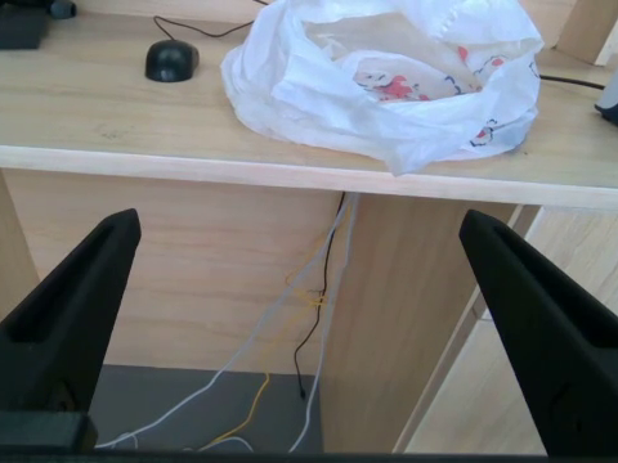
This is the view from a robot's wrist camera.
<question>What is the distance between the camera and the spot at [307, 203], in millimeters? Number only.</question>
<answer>873</answer>
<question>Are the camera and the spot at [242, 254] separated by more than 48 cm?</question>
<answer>Yes</answer>
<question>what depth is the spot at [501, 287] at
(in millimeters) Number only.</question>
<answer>113</answer>
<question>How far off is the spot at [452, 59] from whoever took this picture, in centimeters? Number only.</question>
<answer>49</answer>
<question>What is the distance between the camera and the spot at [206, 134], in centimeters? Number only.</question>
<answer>33</answer>
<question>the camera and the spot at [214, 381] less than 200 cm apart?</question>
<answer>Yes</answer>
